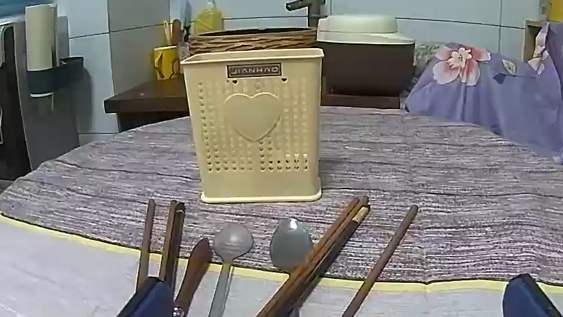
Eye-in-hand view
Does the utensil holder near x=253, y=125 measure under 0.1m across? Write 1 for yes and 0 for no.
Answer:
0
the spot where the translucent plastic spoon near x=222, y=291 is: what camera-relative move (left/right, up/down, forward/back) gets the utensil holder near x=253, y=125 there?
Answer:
Left: 0.004m, down: 0.137m, back: 0.111m.
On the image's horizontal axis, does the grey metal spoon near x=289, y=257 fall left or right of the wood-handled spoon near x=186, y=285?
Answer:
Right.
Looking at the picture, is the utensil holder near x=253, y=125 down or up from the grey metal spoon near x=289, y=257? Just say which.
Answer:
Up.
